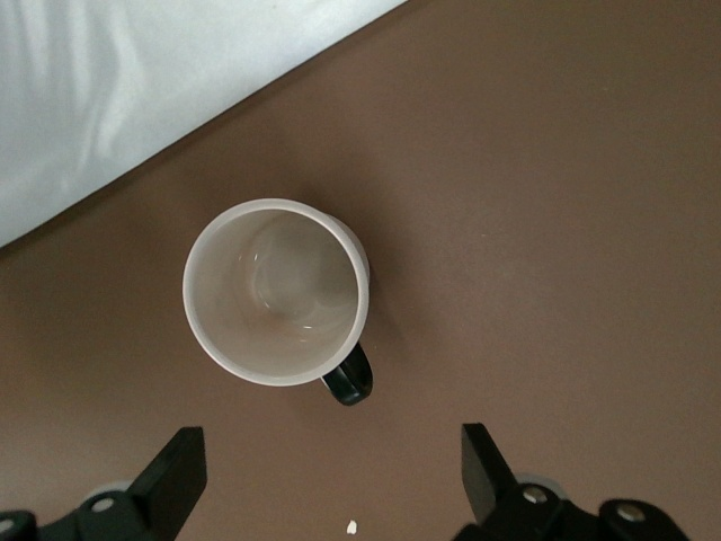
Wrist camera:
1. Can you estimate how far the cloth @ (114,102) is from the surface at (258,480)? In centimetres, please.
29 cm
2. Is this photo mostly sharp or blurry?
Sharp
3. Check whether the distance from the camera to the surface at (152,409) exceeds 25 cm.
Yes
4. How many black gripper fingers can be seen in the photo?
Two
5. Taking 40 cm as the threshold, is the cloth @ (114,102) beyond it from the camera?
No
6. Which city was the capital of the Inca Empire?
Cusco
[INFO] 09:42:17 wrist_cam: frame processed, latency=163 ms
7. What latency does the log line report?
The log line reports a latency of 163 ms.
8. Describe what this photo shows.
A white mug with a dark handle sits on a plain brown surface, seen from above. A pale, shiny sheet of material covers the upper left corner, and black gripper fingers show along the bottom edge. A tiny white fleck lies on the surface between the fingers.
